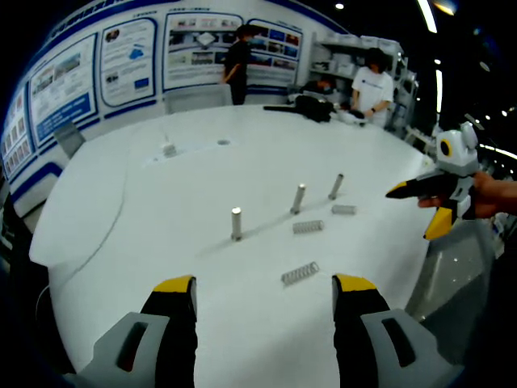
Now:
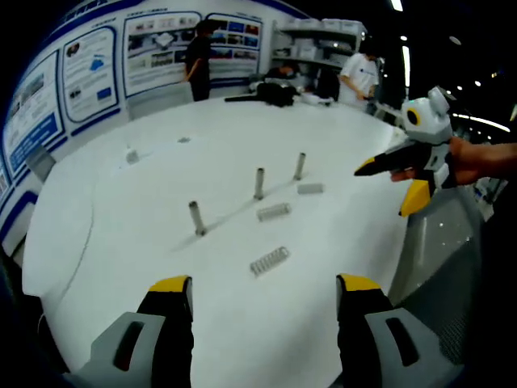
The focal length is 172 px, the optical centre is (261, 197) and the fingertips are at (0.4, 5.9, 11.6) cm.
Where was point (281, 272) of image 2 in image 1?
[310, 285]
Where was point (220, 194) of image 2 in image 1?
[258, 203]
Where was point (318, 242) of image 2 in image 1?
[346, 261]
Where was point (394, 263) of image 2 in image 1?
[410, 288]
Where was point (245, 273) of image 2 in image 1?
[276, 283]
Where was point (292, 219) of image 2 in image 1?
[325, 236]
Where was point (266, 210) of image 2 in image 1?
[301, 225]
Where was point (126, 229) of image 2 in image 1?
[157, 222]
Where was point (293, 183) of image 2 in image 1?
[328, 201]
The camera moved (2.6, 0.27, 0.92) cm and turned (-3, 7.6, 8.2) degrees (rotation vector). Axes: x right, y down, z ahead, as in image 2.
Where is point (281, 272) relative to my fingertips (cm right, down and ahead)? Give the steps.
Same point in image 1: (310, 285)
Lens distortion: too large to triangulate
Depth by eye ≈ 20.2 cm
Right of the camera ≈ 2.5 cm
Down from the camera ≈ 9.4 cm
Offset = (right, down, depth) − fingertips = (2.5, 9.4, 20.2) − (0.4, 5.9, 11.6) = (2.1, 3.5, 8.6) cm
Is that point where the fingertips would close? no
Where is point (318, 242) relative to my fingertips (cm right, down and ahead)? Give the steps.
Same point in image 1: (346, 261)
Lens distortion: too large to triangulate
Depth by eye ≈ 23.9 cm
Right of the camera ≈ 8.5 cm
Down from the camera ≈ 6.5 cm
Offset = (right, down, depth) − fingertips = (8.5, 6.5, 23.9) − (0.4, 5.9, 11.6) = (8.1, 0.6, 12.3) cm
Is that point where the fingertips would close? no
